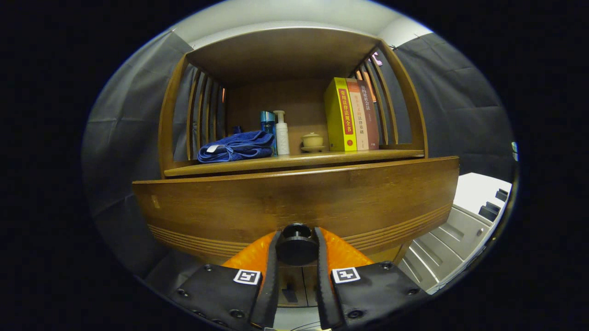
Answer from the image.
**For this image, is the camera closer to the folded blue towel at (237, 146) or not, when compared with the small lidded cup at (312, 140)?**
yes

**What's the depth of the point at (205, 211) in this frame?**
about 5.8in

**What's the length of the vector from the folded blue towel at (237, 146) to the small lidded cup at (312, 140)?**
about 12.5in

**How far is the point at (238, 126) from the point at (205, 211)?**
about 22.2in

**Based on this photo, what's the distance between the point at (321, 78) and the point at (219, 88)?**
about 18.8in

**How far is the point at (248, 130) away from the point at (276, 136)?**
about 5.9in

